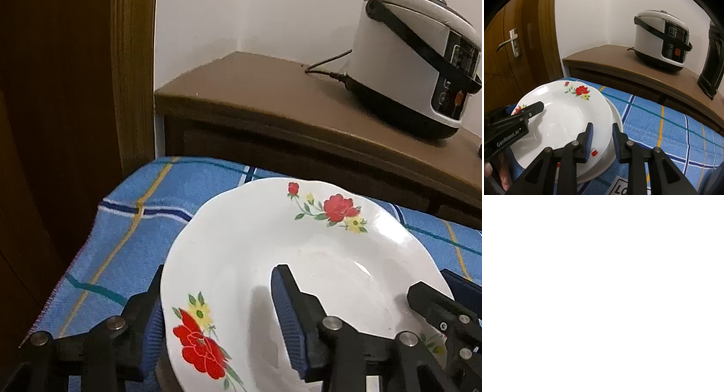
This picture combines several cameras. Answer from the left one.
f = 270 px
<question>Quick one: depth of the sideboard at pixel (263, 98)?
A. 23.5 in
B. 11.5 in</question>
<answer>B</answer>
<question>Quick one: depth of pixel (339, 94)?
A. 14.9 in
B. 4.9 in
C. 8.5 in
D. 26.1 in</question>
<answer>A</answer>
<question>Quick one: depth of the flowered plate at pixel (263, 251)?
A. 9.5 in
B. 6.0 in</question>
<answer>B</answer>
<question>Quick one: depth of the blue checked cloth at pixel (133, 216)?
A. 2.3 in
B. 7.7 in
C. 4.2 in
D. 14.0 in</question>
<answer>B</answer>
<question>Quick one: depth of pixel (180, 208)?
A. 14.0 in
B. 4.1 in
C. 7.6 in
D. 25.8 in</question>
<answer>C</answer>
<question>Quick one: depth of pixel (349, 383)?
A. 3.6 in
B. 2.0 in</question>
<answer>B</answer>
